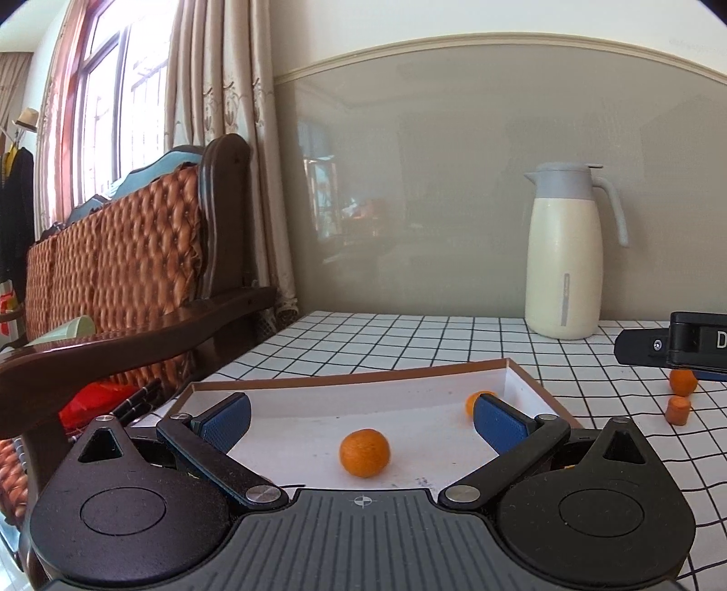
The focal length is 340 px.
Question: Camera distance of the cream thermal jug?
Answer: 43.7 centimeters

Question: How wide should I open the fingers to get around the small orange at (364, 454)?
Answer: 3.8 centimeters

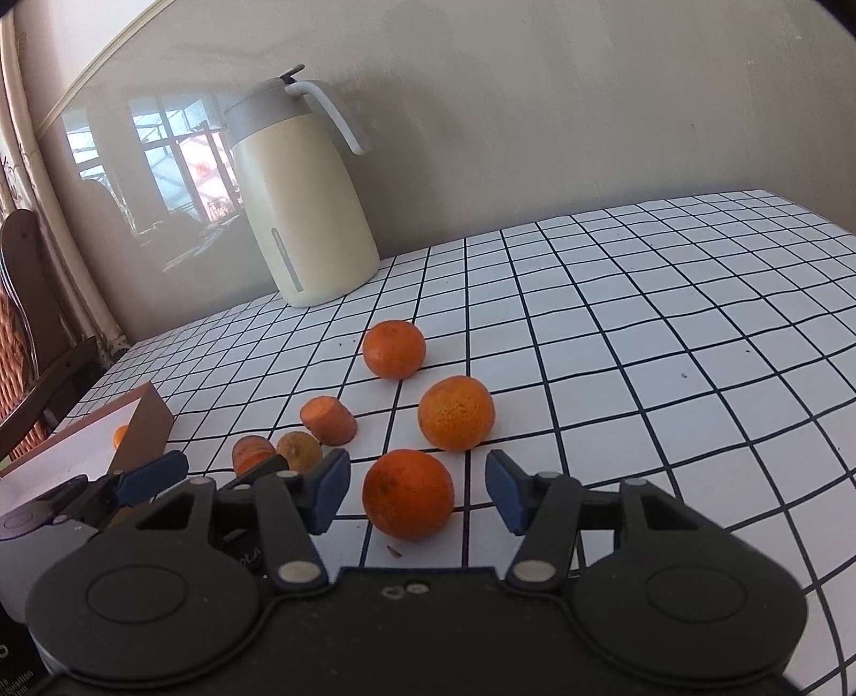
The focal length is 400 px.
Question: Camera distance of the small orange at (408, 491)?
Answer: 15.4 centimeters

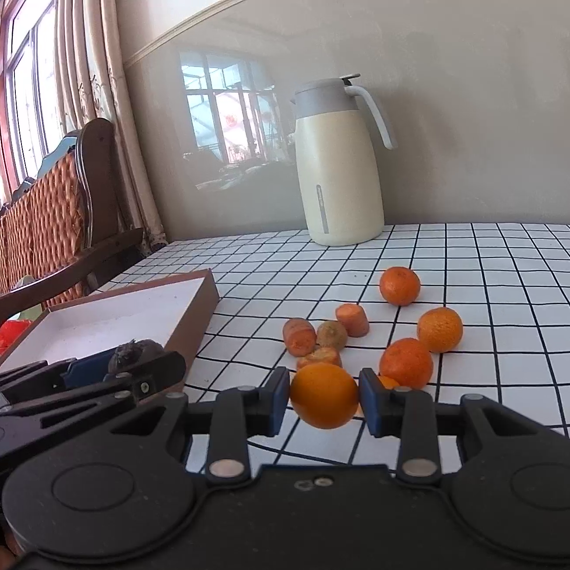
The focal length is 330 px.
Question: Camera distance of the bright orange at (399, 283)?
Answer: 32.1 centimeters

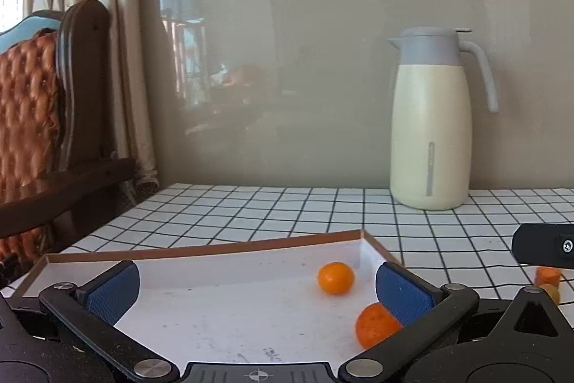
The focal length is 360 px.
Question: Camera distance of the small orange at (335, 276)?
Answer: 31.3 centimeters

